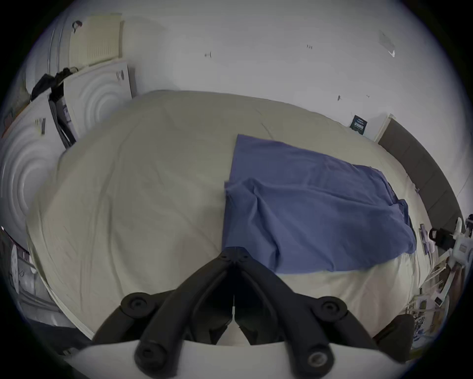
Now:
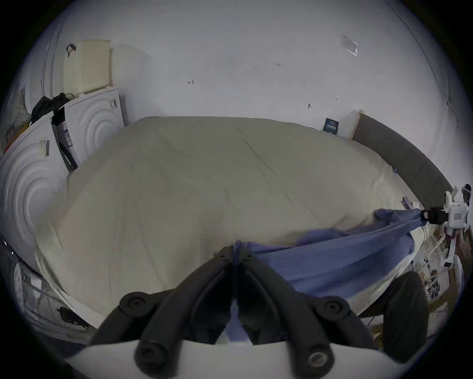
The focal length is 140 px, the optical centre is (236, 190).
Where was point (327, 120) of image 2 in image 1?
[356, 117]
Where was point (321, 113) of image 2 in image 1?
[350, 109]
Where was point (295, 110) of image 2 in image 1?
[323, 100]
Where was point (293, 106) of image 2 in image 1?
[321, 95]
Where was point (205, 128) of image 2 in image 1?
[217, 105]
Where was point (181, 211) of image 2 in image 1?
[161, 222]
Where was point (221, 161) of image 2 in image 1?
[228, 151]
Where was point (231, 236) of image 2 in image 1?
hidden
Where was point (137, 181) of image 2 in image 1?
[121, 168]
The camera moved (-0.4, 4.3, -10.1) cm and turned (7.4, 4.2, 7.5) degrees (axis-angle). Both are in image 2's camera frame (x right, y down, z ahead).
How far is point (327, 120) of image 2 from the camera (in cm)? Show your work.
Same point in image 1: (356, 117)
Lens distortion: too large to triangulate
Depth ≈ 103.3 cm
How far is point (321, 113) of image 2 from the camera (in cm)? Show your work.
Same point in image 1: (350, 109)
Lens distortion: too large to triangulate
Depth ≈ 99.7 cm
